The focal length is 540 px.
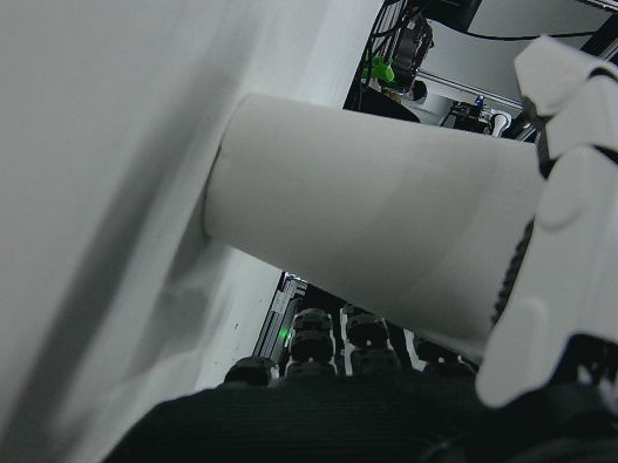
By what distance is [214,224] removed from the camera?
6.97 inches

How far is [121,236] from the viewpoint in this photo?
0.120m

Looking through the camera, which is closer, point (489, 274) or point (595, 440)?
point (595, 440)

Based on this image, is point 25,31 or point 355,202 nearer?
point 25,31

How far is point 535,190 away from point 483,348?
46 mm

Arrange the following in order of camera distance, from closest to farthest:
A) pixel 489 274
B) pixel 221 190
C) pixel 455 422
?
pixel 455 422 → pixel 489 274 → pixel 221 190

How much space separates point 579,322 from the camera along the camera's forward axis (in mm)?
77

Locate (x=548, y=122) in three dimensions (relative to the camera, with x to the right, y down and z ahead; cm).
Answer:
(4.8, -2.2, 10.7)

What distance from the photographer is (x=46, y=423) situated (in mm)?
115

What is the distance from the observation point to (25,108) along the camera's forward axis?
7.3cm

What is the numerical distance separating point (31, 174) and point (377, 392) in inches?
2.83

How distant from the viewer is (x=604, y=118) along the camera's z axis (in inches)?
3.72

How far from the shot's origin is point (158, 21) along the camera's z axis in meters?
0.101

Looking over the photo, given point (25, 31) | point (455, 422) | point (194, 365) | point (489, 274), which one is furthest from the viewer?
point (194, 365)

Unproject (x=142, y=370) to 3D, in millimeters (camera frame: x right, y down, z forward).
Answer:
(-51, 43, 170)

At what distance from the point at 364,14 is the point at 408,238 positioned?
336 mm

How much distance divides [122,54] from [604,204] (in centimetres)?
8.2

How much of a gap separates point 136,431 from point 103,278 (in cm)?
3.3

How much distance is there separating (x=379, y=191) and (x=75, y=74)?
0.297ft

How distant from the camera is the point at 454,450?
0.271 ft

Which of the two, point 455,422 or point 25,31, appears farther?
point 455,422

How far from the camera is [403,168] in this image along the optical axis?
154mm

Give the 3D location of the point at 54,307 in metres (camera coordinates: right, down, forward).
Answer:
(-0.047, 0.014, 0.101)
